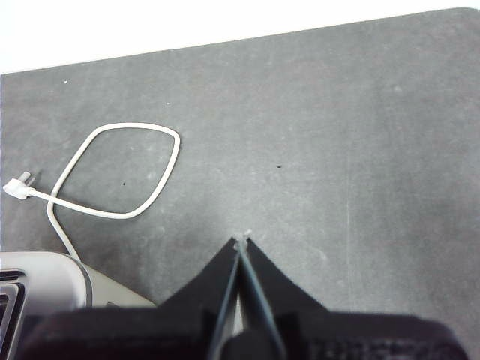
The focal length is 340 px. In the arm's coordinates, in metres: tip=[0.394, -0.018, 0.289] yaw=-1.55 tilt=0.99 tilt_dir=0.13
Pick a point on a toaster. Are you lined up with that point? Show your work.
Toaster: pixel (45, 288)
Where the gripper would land, going straight down: (282, 351)
Gap right in the picture ~ -0.148 m
Gap up in the picture ~ 0.014 m
Picture right, in the arm's axes = (cos(yaw), sin(yaw)) = (cos(-1.55), sin(-1.55)) = (0.021, -1.000)
Picture up, in the arm's axes = (-sin(yaw), cos(yaw)) = (1.000, 0.021)
Move = gap right * picture right + gap up * picture up = -0.148 * (0.021, -1.000) + 0.014 * (1.000, 0.021) = (0.011, 0.148) m
Goal = tip + move = (0.394, -0.018) + (0.011, 0.148) = (0.405, 0.130) m
Length of the move = sqrt(0.011**2 + 0.148**2) = 0.148 m
Lined up (within 0.02 m)? 0.148 >= 0.02, so no
